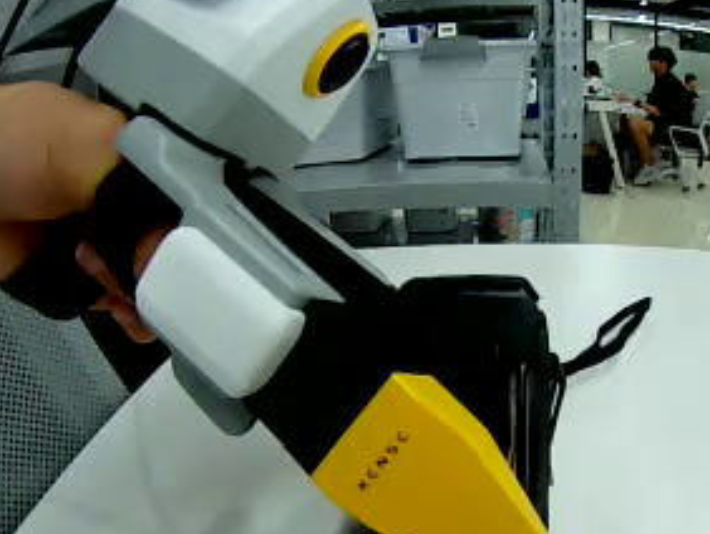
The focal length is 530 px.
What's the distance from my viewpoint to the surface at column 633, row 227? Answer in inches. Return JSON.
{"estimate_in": 118.6}

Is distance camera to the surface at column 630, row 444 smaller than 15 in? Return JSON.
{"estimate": true}

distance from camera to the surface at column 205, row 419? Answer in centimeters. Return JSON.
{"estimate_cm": 26.1}

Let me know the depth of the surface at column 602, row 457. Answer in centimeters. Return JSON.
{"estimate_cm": 18.8}

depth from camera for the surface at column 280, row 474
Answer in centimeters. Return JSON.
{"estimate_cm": 21.1}

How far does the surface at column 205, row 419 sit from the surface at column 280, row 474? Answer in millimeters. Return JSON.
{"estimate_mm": 69}

